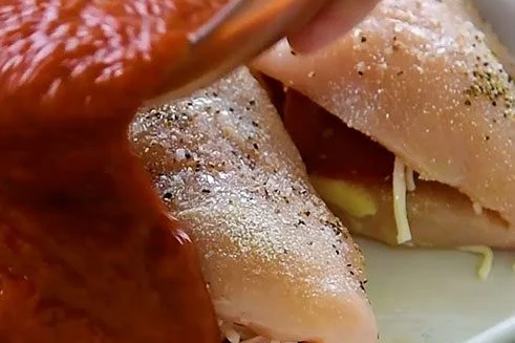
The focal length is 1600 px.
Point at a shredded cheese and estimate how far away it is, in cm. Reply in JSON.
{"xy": [400, 202], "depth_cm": 45.8}
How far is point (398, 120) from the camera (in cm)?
44.9
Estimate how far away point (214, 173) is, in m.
0.417
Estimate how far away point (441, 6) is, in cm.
47.2
